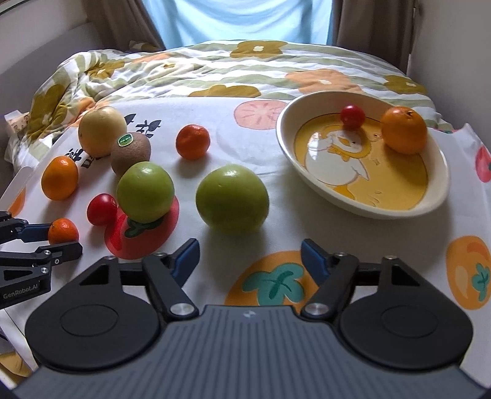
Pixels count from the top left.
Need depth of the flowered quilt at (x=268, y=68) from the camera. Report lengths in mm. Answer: 833 millimetres
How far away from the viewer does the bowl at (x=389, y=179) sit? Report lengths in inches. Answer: 8.1 inches
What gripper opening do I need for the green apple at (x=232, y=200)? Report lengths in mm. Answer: 53 millimetres
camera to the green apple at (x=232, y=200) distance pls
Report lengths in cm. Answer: 15.9 centimetres
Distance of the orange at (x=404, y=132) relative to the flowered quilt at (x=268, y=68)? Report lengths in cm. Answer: 76.7 centimetres
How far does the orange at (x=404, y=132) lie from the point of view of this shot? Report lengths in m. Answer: 0.201 metres
